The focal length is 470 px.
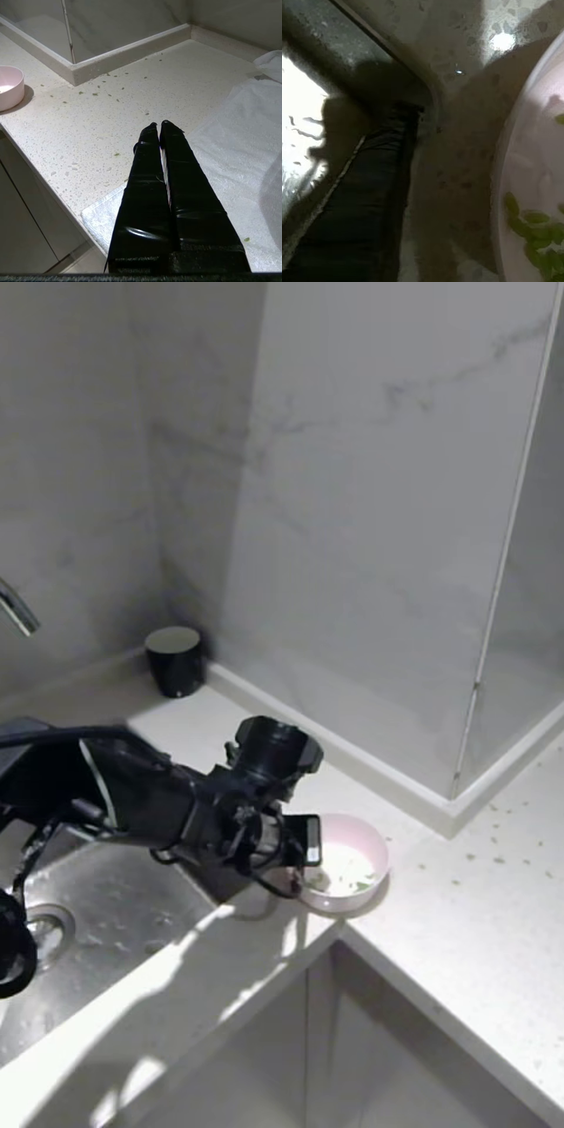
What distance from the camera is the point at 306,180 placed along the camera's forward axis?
1.197 feet

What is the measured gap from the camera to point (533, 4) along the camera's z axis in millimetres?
166

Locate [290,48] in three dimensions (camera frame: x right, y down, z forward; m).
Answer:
(-0.098, -0.068, 0.358)

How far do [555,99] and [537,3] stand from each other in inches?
1.36

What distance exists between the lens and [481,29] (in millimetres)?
163

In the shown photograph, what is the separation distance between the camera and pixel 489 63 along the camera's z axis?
16.3cm

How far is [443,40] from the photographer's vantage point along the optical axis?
0.162 m

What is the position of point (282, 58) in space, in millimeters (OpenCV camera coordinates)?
(-104, -61, 360)

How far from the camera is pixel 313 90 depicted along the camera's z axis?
36.2 cm

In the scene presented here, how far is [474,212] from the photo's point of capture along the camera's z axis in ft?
0.536

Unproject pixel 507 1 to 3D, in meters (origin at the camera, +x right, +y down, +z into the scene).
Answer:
(0.030, -0.049, 0.165)

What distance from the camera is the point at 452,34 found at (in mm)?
162

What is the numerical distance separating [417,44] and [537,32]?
1.67 inches

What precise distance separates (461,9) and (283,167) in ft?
0.796

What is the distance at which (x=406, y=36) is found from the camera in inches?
6.31

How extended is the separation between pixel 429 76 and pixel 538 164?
0.048 metres
